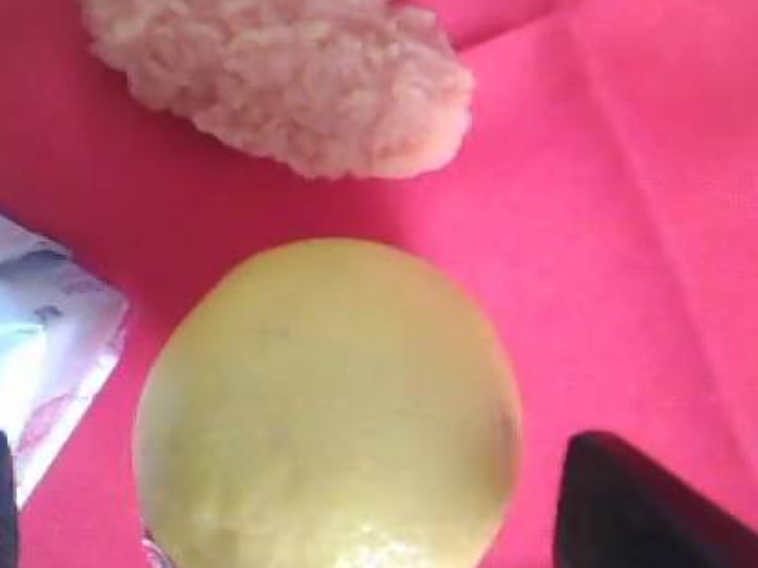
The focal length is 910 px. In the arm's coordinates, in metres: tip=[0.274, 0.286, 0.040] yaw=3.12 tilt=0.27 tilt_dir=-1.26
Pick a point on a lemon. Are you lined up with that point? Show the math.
Lemon: at (323, 445)
Spot straight below the gripper: (295, 497)
Error right in the picture ≈ 0.004 m
Error up in the picture ≈ 0.009 m
Picture right, in the arm's axes = (cos(yaw), sin(yaw)) = (cos(3.12), sin(3.12)) = (-1.000, 0.022)
Picture up, in the arm's axes = (-sin(yaw), cos(yaw)) = (-0.022, -1.000)
Move = error right × picture right + error up × picture up = 0.004 × (-1.000, 0.022) + 0.009 × (-0.022, -1.000) = (-0.004, -0.009) m
Goal = tip + move = (0.274, 0.286) + (-0.004, -0.009) = (0.270, 0.277) m
Length of the move = √((-0.004)² + (-0.009)²) = 0.010 m
Lined up (within 0.02 m)? 0.010 < 0.02, so yes
